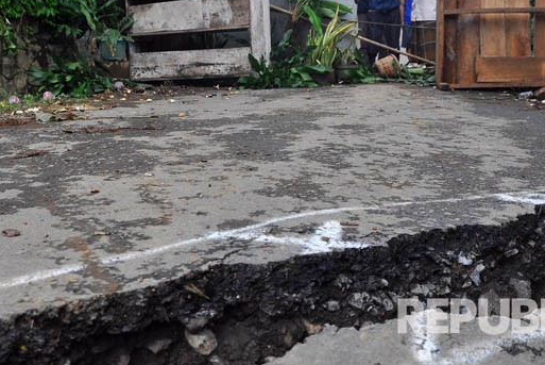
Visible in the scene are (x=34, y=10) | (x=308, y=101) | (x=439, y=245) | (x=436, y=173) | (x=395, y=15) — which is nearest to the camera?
(x=439, y=245)

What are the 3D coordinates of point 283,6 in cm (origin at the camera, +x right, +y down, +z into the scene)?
(14, -220, 813)

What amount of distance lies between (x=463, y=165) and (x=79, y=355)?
1.91m

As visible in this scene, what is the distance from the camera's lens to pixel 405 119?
13.8 feet

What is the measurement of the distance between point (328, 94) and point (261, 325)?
453 centimetres

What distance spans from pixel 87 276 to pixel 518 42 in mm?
5176

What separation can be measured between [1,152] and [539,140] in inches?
109

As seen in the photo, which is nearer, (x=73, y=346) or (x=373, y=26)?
(x=73, y=346)

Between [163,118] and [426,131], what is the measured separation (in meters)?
1.81

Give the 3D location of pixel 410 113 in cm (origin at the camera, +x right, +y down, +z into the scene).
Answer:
(97, -49, 452)

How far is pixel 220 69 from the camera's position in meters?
6.95

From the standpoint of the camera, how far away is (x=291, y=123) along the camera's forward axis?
409 cm

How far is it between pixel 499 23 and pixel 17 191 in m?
4.69

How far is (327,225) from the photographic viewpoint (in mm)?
1934

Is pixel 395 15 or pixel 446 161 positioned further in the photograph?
pixel 395 15

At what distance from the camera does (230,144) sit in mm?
3380

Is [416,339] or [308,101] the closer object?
[416,339]

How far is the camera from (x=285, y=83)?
6.92 metres

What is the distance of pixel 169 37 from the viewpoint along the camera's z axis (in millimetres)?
7476

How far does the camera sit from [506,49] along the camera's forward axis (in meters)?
5.77

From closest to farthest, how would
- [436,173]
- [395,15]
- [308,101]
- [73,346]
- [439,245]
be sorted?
[73,346]
[439,245]
[436,173]
[308,101]
[395,15]

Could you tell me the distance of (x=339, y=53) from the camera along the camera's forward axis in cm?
744

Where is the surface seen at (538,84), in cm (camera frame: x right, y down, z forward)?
(239, -88, 570)
